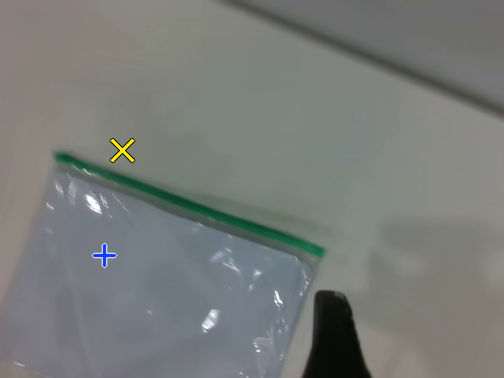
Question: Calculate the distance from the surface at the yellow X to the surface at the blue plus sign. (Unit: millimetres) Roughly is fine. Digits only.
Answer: 114

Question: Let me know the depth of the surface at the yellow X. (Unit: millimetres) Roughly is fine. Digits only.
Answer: 525

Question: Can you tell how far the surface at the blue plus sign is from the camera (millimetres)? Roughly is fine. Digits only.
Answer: 520

